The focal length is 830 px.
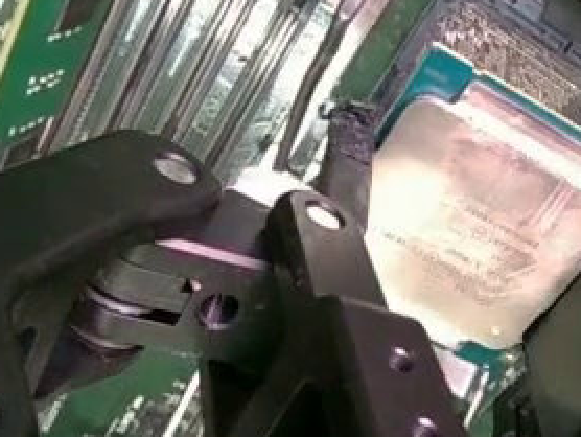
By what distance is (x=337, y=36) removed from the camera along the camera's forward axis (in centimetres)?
16.3

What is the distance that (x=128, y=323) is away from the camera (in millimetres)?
102

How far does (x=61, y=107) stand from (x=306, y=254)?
0.300 ft

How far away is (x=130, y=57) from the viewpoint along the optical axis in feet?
0.558

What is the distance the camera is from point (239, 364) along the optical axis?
110 mm

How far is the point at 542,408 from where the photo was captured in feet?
0.450

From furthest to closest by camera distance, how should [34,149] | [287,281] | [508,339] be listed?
[34,149]
[508,339]
[287,281]

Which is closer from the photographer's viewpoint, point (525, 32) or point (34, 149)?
point (525, 32)

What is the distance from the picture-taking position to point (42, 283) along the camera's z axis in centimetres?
8.4

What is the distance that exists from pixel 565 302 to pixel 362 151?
0.151 feet

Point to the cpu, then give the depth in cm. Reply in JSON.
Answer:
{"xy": [500, 210], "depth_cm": 13.8}

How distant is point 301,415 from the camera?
0.088 meters

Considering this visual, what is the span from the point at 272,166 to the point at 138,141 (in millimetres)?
71

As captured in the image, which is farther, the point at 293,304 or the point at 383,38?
the point at 383,38

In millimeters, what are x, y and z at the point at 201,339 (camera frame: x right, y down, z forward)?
(-11, 15, 107)

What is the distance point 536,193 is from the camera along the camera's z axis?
0.136 m

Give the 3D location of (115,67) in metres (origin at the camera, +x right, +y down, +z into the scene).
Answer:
(-0.034, -0.029, 0.171)
